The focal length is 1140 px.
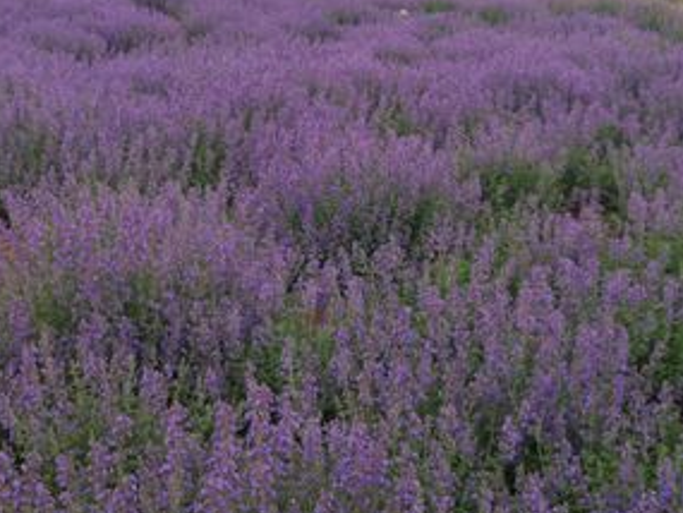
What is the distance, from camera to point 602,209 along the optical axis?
5162mm

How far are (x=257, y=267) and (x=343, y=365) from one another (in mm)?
642

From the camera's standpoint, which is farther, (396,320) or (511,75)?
(511,75)

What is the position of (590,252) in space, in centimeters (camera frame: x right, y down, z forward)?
(87, -1, 398)

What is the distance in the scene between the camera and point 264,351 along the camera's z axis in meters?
3.34

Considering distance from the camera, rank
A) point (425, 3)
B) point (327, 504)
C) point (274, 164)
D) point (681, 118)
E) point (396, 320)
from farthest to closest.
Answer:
1. point (425, 3)
2. point (681, 118)
3. point (274, 164)
4. point (396, 320)
5. point (327, 504)

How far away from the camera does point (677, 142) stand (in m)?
6.05

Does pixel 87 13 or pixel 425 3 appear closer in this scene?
pixel 87 13

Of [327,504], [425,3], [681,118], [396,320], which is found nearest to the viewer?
[327,504]

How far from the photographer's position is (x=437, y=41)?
340 inches

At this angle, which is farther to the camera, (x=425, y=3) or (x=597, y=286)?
(x=425, y=3)

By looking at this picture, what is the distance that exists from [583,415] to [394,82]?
4155mm

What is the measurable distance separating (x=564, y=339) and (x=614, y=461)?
0.59 m

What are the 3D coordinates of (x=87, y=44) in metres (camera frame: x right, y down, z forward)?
(-1.90, -1.59, 8.51)

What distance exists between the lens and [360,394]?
9.50ft

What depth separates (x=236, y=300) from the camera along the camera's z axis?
3470 millimetres

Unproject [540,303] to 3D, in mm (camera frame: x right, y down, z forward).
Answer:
(598, 139, 3436)

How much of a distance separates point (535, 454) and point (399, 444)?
49cm

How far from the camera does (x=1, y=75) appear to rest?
671cm

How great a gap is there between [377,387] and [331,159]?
5.46ft

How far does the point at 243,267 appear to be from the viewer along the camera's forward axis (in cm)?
357

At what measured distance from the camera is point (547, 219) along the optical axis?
14.1 feet

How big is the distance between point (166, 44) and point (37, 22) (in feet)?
3.88
